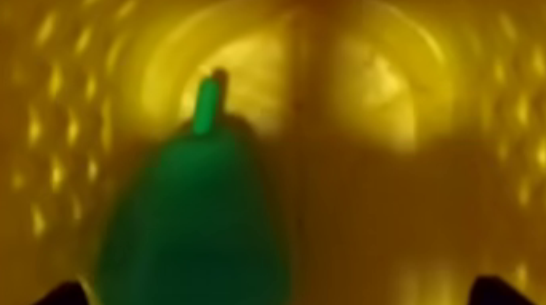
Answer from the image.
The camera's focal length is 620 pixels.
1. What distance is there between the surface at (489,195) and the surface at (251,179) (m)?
0.085 meters
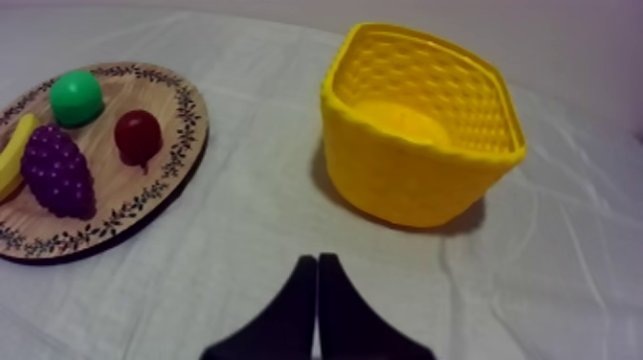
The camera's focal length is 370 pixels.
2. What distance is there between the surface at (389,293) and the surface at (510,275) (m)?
0.126 meters
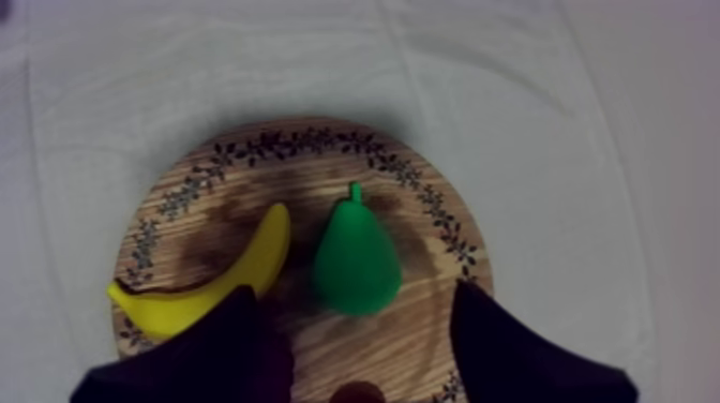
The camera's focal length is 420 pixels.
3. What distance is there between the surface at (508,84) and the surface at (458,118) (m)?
0.069 meters
